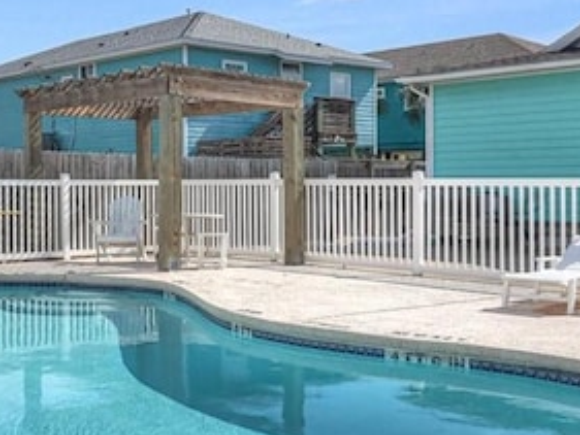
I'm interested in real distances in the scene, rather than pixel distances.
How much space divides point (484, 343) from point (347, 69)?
2033cm

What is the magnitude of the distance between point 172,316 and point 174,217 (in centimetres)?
275

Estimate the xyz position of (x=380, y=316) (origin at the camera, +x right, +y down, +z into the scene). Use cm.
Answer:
(75, 84, 745)

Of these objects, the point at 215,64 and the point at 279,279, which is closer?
the point at 279,279

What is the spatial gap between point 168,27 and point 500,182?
603 inches

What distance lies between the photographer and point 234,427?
202 inches

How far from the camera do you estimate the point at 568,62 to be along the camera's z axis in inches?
513

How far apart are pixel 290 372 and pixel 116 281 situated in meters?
4.45

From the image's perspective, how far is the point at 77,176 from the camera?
14.7 metres

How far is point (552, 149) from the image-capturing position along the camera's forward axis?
44.5 ft

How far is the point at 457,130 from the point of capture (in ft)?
48.2

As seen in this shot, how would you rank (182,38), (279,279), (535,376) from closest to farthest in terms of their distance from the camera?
(535,376) → (279,279) → (182,38)

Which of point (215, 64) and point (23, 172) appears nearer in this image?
point (23, 172)

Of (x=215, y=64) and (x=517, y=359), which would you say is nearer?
(x=517, y=359)

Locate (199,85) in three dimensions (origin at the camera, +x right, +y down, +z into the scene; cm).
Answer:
(-122, -177, 1134)

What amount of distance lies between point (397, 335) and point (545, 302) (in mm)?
2568

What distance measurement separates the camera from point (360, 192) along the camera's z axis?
1146 centimetres

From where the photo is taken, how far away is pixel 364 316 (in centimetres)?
741

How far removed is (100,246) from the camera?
1176 centimetres

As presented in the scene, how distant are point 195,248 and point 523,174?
5.21 m

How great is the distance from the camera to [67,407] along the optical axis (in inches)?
215

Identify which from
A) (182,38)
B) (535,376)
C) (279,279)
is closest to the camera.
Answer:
(535,376)

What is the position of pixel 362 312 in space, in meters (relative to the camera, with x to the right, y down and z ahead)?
(0.61, 0.83, 7.65)
